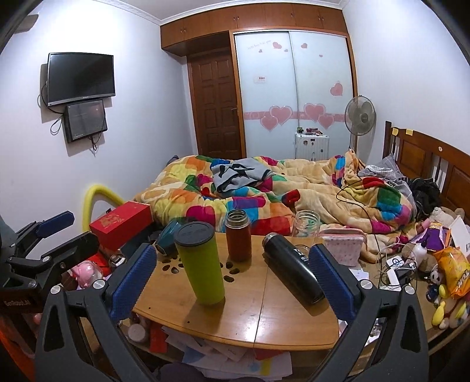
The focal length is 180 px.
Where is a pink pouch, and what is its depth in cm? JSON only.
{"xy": [343, 243], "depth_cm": 53.5}
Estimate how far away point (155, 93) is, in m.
1.947
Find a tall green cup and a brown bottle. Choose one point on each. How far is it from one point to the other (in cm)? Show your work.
Tall green cup: pixel (194, 240), depth ≈ 25.2 cm
Brown bottle: pixel (237, 231), depth ≈ 40.2 cm
Gap across the image ≈ 6.8 cm
Depth gap = 40.2 − 25.2 = 15.0 cm
Straight-line distance = √(gap across the image² + depth gap²) = √(6.8² + 15.0²) = 16.5 cm
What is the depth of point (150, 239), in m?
0.781
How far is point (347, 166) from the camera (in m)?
0.894
